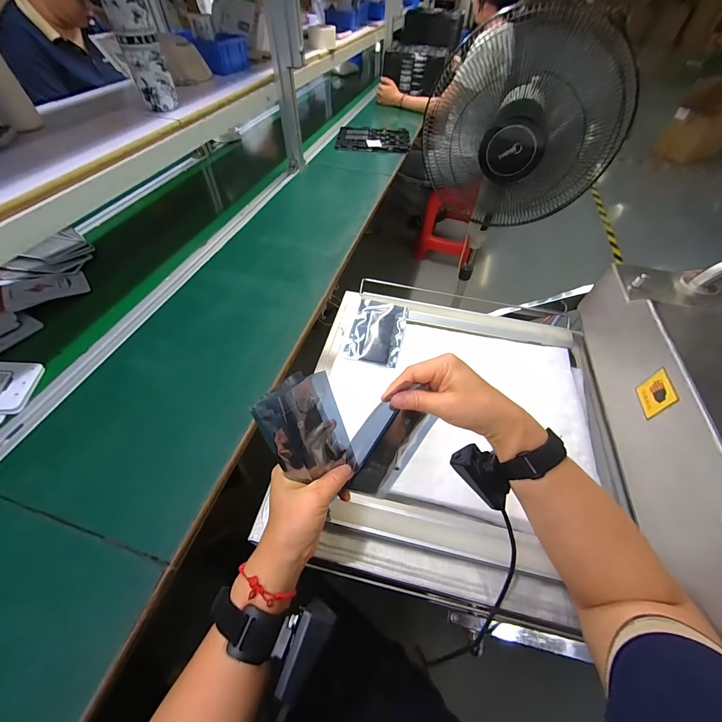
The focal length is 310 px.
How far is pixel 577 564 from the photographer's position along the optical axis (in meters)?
0.287

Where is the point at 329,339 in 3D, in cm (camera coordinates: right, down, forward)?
(-6.1, -4.3, 60.7)

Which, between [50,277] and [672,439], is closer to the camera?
[672,439]

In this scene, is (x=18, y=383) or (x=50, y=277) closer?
(x=18, y=383)

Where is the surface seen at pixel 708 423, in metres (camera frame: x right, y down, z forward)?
(0.346, 0.063, 0.312)

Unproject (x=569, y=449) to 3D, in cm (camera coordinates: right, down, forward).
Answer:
(30.8, 13.0, 46.1)

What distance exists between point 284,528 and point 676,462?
1.354ft

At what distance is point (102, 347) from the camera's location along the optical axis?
0.540m

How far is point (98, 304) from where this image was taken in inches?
24.62

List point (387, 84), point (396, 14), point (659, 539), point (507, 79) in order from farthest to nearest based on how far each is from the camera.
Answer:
point (396, 14)
point (387, 84)
point (507, 79)
point (659, 539)

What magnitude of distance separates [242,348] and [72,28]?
1347mm

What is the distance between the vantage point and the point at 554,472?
296mm

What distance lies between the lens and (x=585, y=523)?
0.278 meters

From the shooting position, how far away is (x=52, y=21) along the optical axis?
0.973 meters

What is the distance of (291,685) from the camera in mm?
271

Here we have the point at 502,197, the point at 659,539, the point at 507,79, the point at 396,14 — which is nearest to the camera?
the point at 659,539

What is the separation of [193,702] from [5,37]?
1697 millimetres

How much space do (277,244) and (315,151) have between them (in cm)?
52.0

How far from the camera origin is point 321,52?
1.011m

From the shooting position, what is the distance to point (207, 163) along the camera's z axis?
106.5cm

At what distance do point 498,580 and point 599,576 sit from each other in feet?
0.435

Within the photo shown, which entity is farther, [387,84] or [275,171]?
[387,84]

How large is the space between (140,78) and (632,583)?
39.01 inches
